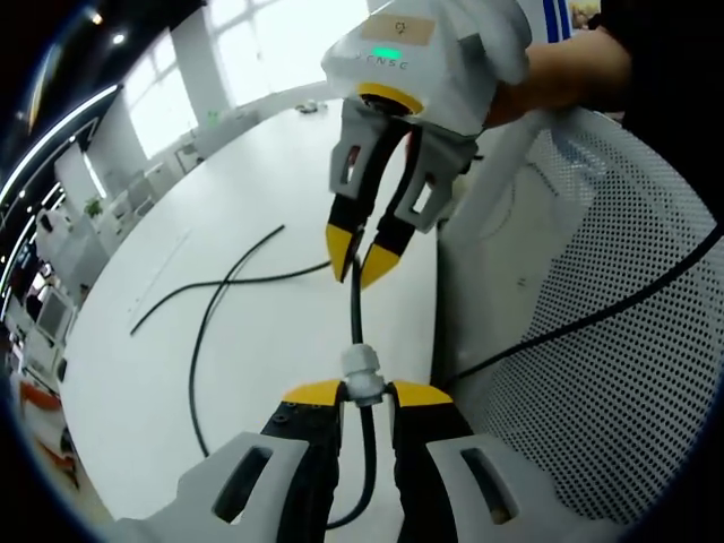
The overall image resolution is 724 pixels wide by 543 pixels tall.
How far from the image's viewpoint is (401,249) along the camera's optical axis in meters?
0.155

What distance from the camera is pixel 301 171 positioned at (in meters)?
0.554

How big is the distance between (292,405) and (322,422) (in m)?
0.015

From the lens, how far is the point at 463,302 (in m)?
0.253

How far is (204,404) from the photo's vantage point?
0.687ft

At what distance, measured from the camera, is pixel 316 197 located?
451mm

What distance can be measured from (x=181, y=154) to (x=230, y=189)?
2.737 m

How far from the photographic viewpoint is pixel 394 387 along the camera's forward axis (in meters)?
0.103

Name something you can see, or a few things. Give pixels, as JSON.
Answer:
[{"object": "black cable", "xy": [354, 306]}, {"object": "white cable gland", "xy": [364, 373]}]

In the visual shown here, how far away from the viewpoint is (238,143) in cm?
104.6

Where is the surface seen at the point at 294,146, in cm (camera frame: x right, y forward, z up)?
(-24.2, 71.9, 43.8)

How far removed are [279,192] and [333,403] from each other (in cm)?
50.6

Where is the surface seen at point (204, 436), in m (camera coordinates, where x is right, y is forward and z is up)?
(-0.187, 0.182, -0.190)

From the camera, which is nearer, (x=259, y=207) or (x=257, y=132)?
(x=259, y=207)

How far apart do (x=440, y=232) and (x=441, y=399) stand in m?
0.283

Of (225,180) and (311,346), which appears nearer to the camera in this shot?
(311,346)

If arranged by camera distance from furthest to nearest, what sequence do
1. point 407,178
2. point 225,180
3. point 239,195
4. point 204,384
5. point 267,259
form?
point 225,180 > point 239,195 > point 267,259 > point 204,384 > point 407,178

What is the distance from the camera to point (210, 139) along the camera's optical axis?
1.101 metres
